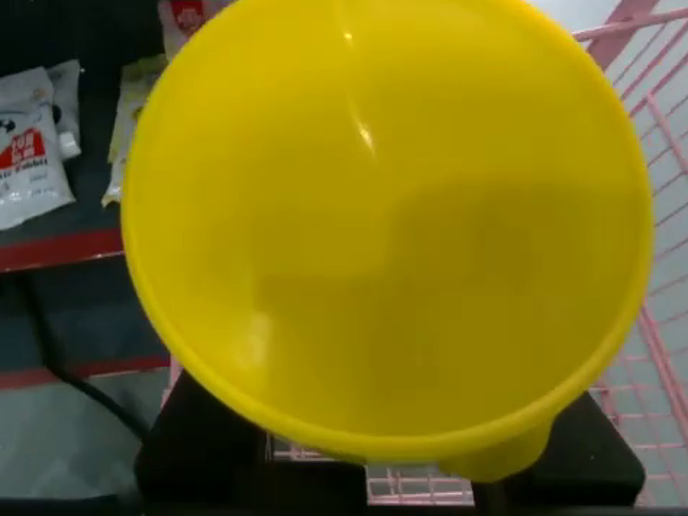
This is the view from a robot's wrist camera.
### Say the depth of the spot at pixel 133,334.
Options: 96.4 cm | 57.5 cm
96.4 cm

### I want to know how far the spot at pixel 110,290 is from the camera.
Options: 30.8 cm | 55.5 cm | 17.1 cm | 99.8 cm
99.8 cm

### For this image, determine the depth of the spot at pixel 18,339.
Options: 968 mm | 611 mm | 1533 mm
968 mm

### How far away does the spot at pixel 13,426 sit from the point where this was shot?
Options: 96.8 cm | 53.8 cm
96.8 cm

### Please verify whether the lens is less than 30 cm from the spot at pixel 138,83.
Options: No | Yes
No

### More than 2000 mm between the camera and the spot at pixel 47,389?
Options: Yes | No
No

